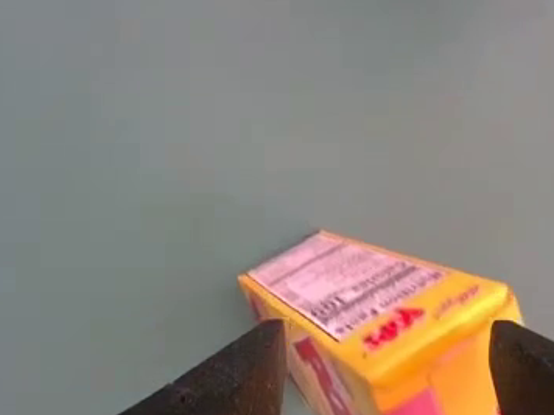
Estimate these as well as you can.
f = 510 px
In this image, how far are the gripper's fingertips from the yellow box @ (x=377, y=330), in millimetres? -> 14 mm
